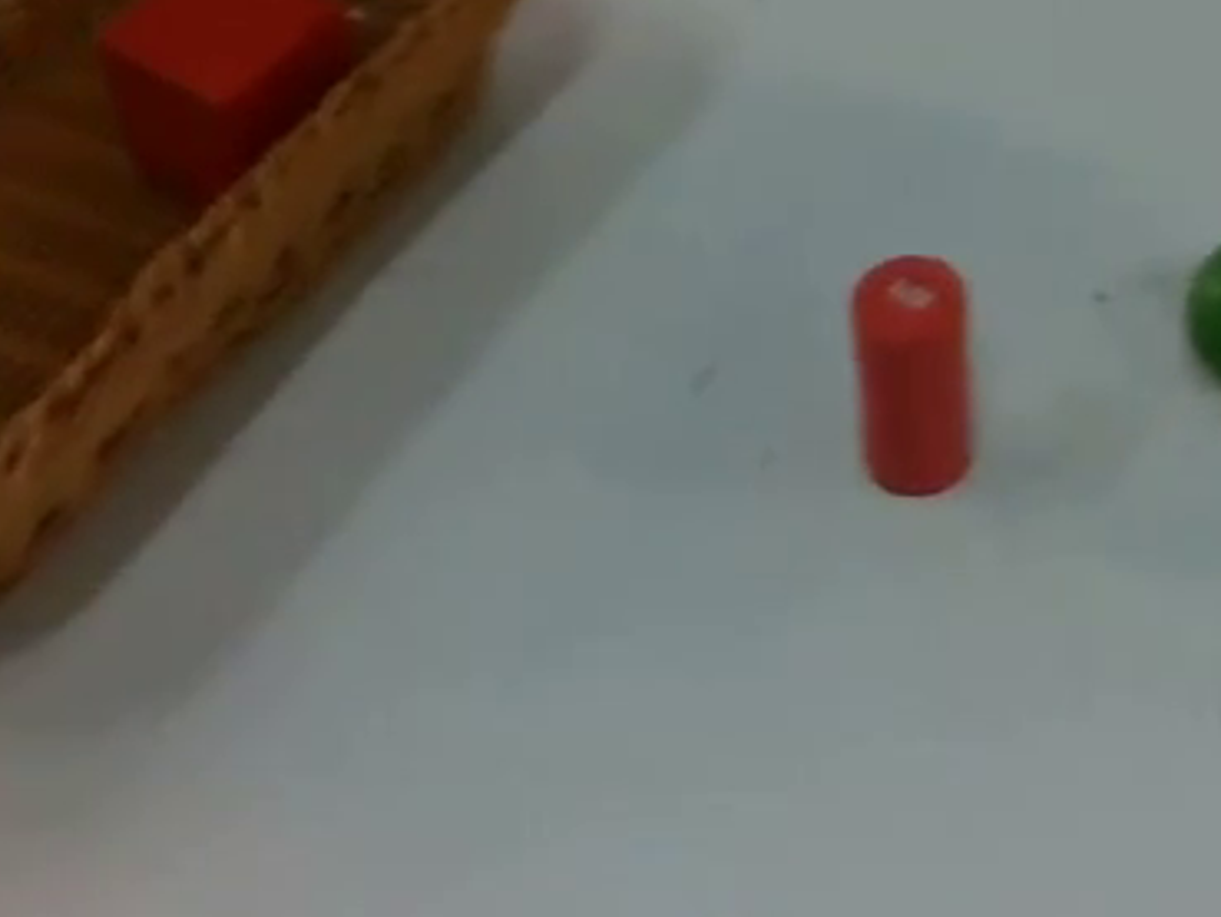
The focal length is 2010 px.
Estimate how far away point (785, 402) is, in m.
0.55
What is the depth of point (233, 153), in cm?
56.2
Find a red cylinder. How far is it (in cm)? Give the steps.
Location: (904, 309)
Edges: (862, 380), (967, 374)
Span in pixels = √((967 − 862)² + (380 − 374)²) = 105 px
Physical span ≈ 2.6 cm
Distance from the camera = focal length × physical span ÷ span in pixels = 2010 × 2.6 ÷ 105 = 49.8 cm
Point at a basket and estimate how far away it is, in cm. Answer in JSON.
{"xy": [28, 302], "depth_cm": 57.5}
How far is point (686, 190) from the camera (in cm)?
61.3
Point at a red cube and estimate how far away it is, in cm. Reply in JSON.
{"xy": [236, 44], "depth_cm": 56.2}
